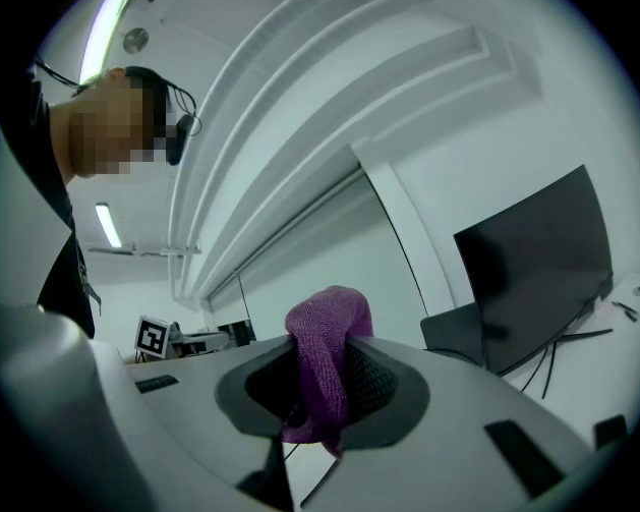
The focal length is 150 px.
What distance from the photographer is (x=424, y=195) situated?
1.535 ft

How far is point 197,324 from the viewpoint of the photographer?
9.095ft

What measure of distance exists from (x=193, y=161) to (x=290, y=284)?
1.023 metres

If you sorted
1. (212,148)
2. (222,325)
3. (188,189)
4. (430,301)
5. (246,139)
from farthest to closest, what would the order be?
(222,325) > (188,189) > (212,148) > (246,139) > (430,301)

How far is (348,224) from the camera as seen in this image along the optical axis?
2.871ft

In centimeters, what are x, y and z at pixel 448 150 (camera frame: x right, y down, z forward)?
(47.0, -39.3, 39.6)

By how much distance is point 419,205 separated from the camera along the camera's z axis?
18.94 inches

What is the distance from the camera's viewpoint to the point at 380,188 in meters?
0.553

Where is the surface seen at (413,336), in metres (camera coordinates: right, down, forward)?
(0.470, 0.409, 0.653)

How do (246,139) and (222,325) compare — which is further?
(222,325)

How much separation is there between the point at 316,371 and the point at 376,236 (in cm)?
77.8

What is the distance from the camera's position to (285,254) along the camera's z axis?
1.219m

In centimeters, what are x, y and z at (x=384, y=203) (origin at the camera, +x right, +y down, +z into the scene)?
(24.6, -20.4, 54.7)

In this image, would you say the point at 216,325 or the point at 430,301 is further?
the point at 216,325

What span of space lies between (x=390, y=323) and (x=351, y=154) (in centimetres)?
90.6

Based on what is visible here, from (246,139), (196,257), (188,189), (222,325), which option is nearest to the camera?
(246,139)

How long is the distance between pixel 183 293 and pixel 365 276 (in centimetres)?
365.3

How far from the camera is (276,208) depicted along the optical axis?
95.2 centimetres

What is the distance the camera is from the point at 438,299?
0.431 m

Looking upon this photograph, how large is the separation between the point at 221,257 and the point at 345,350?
1.940 metres

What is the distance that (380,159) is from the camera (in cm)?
54.4

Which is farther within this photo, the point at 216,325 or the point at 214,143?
the point at 216,325

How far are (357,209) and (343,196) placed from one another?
12.9 cm
